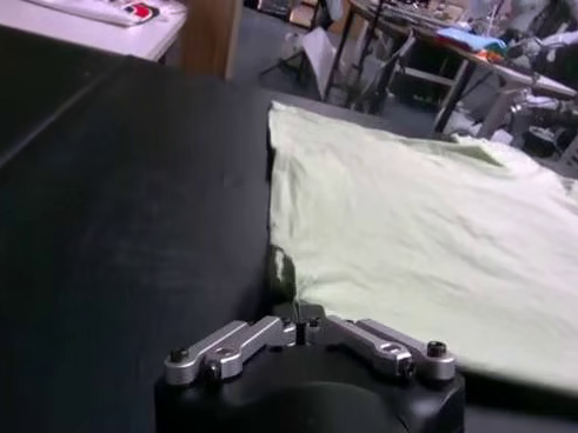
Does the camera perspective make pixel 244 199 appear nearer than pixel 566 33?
Yes

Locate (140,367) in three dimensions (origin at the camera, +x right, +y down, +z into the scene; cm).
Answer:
(-8.2, 8.4, 21.1)

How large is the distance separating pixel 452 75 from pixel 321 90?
1528 millimetres

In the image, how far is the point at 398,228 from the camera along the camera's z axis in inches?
15.08

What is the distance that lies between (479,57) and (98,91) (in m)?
1.731

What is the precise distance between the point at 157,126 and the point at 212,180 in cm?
11.7

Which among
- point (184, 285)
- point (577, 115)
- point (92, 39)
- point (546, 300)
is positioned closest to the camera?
point (184, 285)

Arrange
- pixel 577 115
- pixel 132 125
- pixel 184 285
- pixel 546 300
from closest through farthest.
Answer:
pixel 184 285 → pixel 546 300 → pixel 132 125 → pixel 577 115

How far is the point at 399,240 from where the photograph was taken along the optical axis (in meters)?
0.365

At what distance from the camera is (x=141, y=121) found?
44.0 centimetres

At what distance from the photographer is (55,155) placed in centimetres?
34.4

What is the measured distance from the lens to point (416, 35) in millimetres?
2094

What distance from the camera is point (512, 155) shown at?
0.656 metres

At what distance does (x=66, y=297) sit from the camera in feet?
0.761

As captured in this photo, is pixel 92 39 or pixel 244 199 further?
pixel 92 39

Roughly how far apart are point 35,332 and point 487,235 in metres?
0.422

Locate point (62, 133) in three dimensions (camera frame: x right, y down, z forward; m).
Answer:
(-0.224, -0.082, 0.375)

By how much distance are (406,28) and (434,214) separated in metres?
2.128

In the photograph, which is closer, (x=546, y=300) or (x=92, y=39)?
(x=546, y=300)

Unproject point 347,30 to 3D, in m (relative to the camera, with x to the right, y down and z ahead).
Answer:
(0.460, -1.463, 3.037)

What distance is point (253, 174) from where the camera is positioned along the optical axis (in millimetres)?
412

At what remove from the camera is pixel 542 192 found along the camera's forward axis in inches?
22.62

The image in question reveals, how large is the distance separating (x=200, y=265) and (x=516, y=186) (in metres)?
0.493
